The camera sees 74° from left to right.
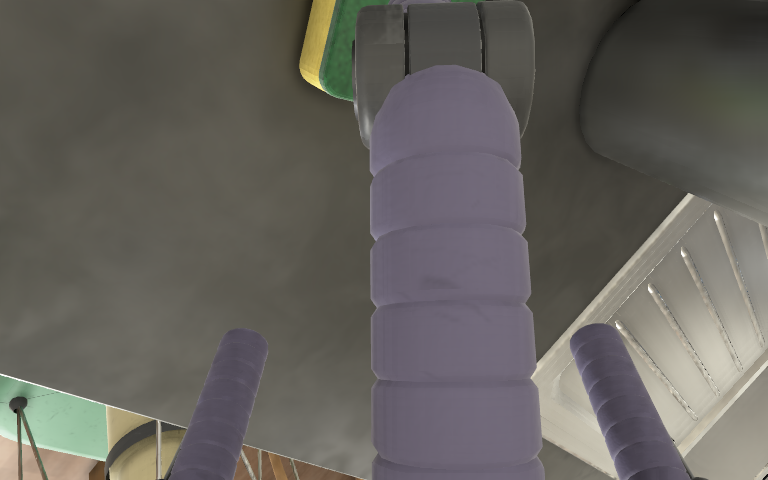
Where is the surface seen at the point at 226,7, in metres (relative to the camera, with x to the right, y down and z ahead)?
(-0.062, -0.092, 0.202)

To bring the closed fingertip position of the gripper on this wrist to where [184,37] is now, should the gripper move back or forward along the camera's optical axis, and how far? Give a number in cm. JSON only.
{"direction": "forward", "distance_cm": 6.9}

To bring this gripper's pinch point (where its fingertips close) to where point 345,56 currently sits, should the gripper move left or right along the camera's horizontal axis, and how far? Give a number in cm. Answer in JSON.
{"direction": "left", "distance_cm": 2.4}

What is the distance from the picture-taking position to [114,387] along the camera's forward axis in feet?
0.83

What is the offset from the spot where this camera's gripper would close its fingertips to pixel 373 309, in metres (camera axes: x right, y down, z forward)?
(-0.015, 0.038, 0.183)

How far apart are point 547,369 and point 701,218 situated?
198 mm

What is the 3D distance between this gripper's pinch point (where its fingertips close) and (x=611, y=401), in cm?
5.8

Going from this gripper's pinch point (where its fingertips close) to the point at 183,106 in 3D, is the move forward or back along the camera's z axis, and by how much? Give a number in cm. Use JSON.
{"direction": "forward", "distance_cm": 8.0}

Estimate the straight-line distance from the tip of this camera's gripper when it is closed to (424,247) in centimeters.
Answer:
9.2

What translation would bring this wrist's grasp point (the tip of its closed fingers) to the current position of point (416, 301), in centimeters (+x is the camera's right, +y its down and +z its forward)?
(-0.6, 0.0, -9.1)

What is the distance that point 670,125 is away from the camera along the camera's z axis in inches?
10.48

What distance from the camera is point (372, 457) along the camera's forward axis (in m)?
0.38

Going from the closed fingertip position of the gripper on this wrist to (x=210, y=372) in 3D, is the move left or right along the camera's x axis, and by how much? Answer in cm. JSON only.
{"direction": "left", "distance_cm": 5.5}

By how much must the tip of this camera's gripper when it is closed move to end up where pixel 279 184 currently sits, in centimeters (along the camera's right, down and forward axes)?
(-5.9, -3.2, 11.6)

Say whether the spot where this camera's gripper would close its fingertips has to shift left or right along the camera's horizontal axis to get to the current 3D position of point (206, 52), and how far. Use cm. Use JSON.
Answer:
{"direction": "left", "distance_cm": 8.0}

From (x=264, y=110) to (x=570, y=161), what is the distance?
20.9 cm

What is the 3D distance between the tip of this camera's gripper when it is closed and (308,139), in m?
0.13

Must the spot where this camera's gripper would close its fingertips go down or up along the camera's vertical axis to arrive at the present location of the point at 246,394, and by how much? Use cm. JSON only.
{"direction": "down", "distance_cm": 3.4}

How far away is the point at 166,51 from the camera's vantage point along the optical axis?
19.9cm

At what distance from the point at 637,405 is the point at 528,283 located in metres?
0.10
